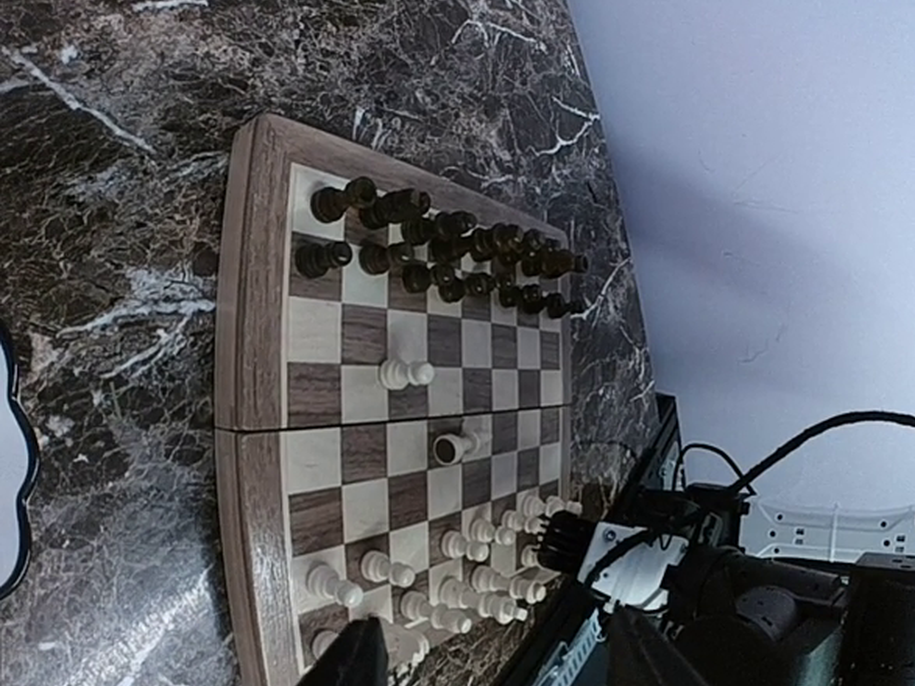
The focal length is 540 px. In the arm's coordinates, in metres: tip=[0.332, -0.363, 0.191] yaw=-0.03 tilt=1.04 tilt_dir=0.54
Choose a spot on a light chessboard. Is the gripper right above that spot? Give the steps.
Light chessboard: at (331, 473)
Spot straight below the gripper: (159, 504)
Error right in the image ≈ 0.077 m
Error up in the image ≈ 0.010 m
Image right, in the arm's axes = (cos(yaw), sin(yaw)) = (cos(-0.03), sin(-0.03)) = (1.000, -0.030)
Image up, in the arm's axes = (-sin(yaw), cos(yaw)) = (0.030, 1.000)
Move = error right × image right + error up × image up = 0.077 × (1.000, -0.030) + 0.010 × (0.030, 1.000) = (0.077, 0.008) m
Goal = tip + move = (0.332, -0.363) + (0.077, 0.008) = (0.409, -0.355) m
Length of the move = √(0.077² + 0.008²) = 0.077 m
Lined up (within 0.02 m)? 0.077 ≥ 0.02, so no
